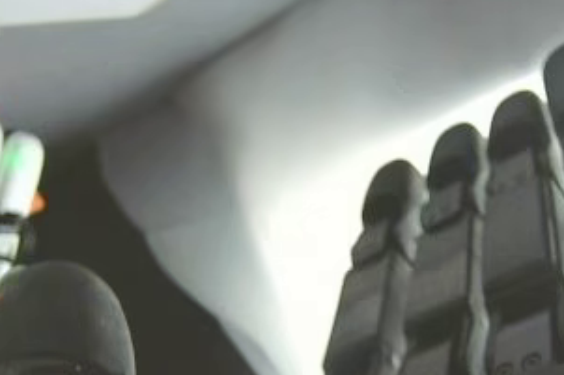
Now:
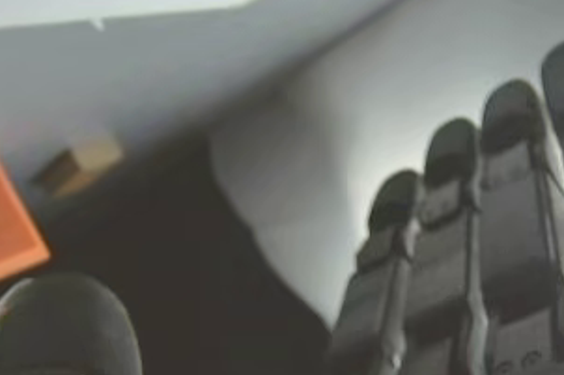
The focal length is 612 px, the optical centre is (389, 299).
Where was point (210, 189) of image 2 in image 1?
[99, 194]
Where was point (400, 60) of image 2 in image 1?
[288, 69]
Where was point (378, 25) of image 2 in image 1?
[265, 36]
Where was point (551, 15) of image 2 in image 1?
[423, 33]
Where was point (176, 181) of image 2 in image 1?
[62, 187]
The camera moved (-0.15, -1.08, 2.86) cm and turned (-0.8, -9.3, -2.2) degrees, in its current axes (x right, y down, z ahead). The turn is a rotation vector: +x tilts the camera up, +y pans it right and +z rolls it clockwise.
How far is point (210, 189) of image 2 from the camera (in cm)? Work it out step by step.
In image 1: (99, 194)
Lens distortion: small
Corrected for the turn = (99, 194) rotated by (0.8, 9.3, 2.2) degrees = (216, 183)
Shift in x = 216 - 210 = 6 px, too small to triangulate
Estimated depth ≈ 55.2 cm
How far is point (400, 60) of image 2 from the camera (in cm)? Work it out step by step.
In image 1: (288, 69)
Lens distortion: small
Corrected for the turn = (288, 69) rotated by (0.8, 9.3, 2.2) degrees = (397, 60)
Shift in x = 397 - 400 = -3 px, too small to triangulate
Estimated depth ≈ 39.8 cm
